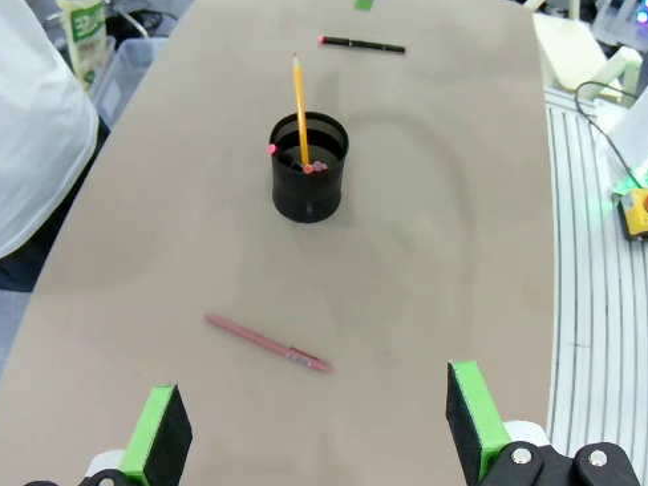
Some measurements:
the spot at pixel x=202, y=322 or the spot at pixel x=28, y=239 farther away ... spot at pixel x=28, y=239
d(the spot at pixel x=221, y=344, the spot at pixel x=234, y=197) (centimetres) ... 18
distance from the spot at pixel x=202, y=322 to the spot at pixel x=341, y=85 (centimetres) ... 38
